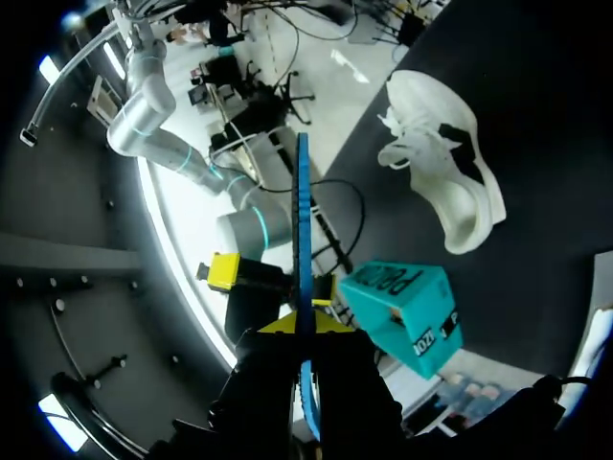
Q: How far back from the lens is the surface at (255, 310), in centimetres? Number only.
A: 22.2
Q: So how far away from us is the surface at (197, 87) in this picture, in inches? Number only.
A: 115.8
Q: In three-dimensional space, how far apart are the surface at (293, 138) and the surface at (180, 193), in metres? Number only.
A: 2.124
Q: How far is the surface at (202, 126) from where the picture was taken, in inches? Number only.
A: 123.1
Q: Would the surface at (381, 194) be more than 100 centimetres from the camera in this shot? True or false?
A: False.
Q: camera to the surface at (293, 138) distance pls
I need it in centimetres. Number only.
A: 274.1
